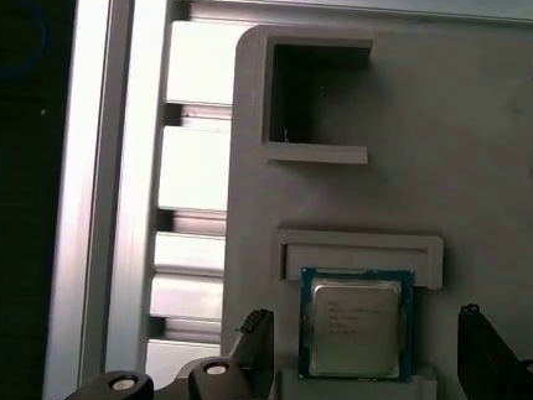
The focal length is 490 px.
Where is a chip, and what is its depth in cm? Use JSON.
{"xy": [356, 312], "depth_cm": 16.0}
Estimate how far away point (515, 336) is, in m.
0.174
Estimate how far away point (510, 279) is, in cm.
17.4
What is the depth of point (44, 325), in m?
1.029
